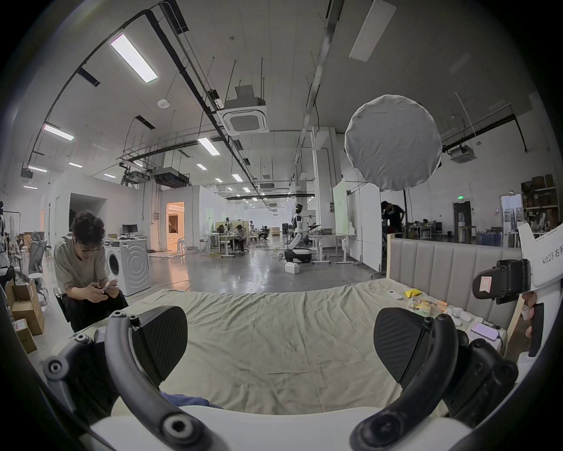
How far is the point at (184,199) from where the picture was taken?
6.85 meters

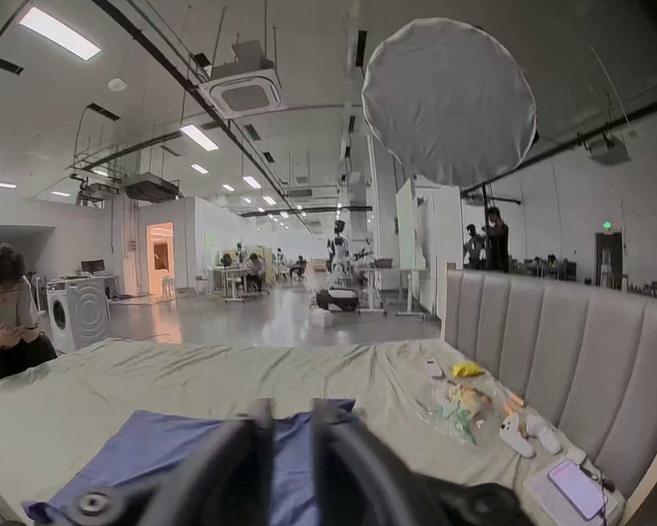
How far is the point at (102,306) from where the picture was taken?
2.14 meters

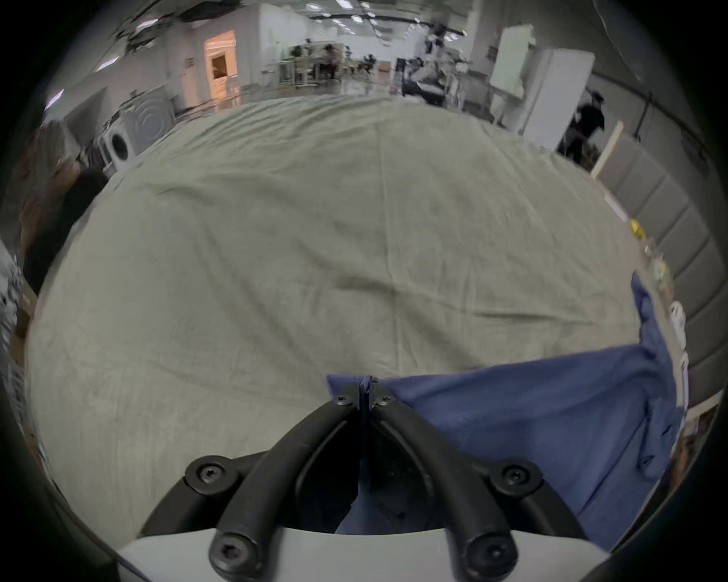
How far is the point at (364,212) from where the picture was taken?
0.17 meters

